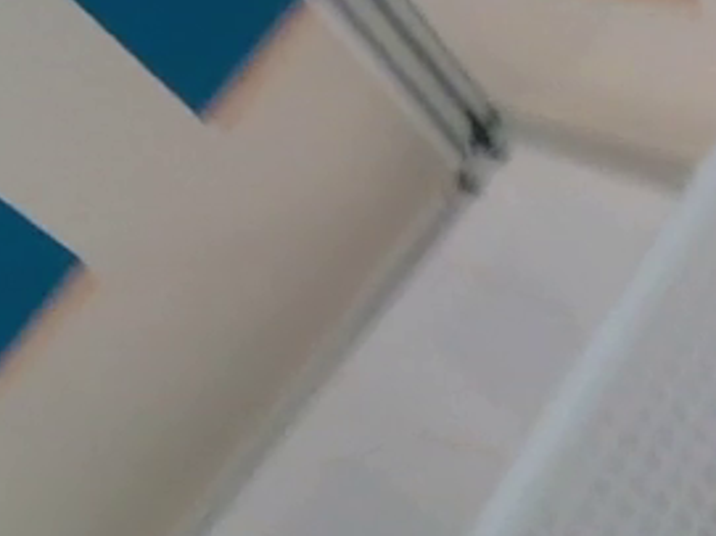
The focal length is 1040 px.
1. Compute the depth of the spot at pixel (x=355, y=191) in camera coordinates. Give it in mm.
704 millimetres
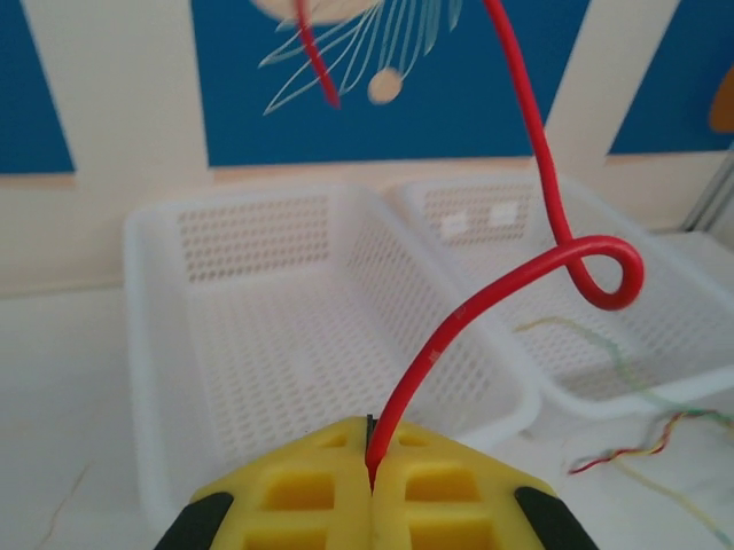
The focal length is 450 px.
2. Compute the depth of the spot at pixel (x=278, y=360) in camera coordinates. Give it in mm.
440 millimetres
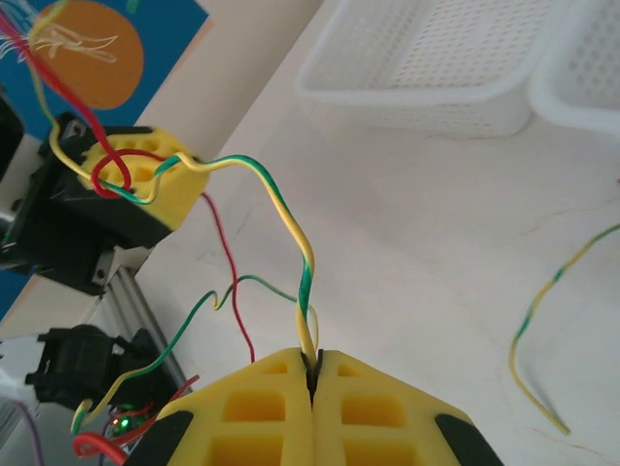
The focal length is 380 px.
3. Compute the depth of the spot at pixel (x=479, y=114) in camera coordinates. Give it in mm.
317 millimetres
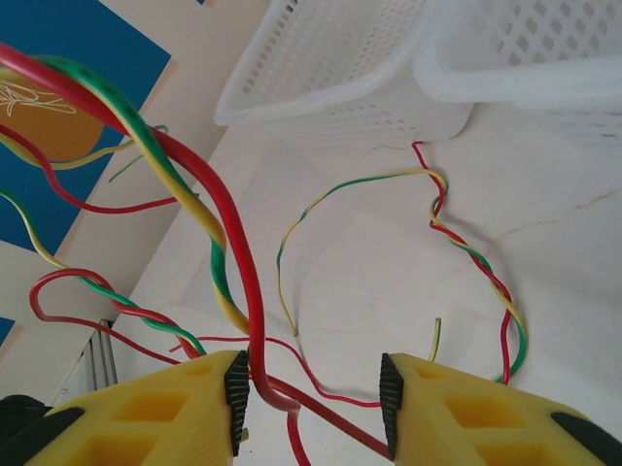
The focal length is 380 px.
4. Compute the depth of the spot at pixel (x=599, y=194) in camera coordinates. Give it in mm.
193 millimetres
